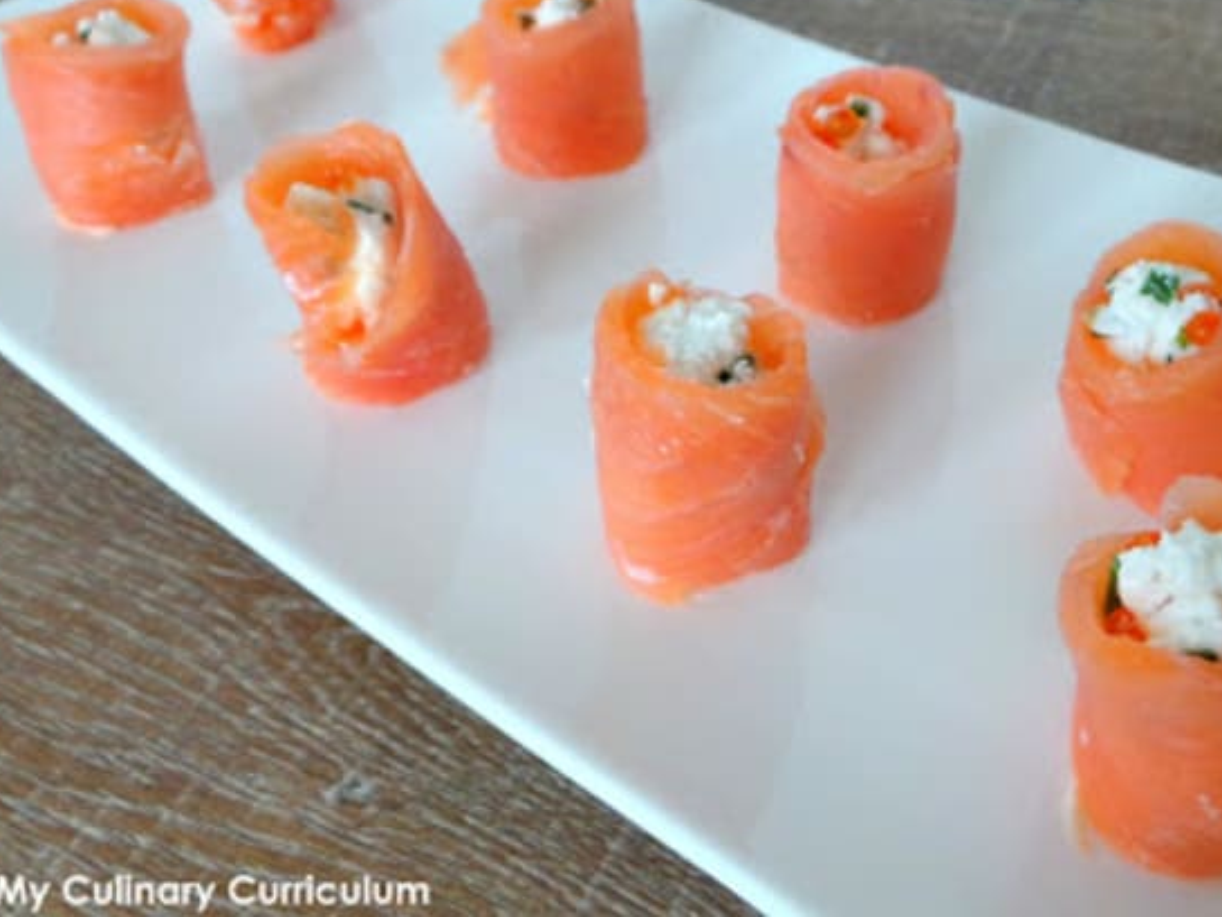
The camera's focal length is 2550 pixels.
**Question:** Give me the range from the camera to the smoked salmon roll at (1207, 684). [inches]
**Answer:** 10.4 in from the camera.

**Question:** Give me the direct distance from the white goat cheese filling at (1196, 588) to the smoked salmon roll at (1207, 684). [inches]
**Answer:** Looks like 0.5 in.

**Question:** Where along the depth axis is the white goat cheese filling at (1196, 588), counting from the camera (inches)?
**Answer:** Around 10.7 in.

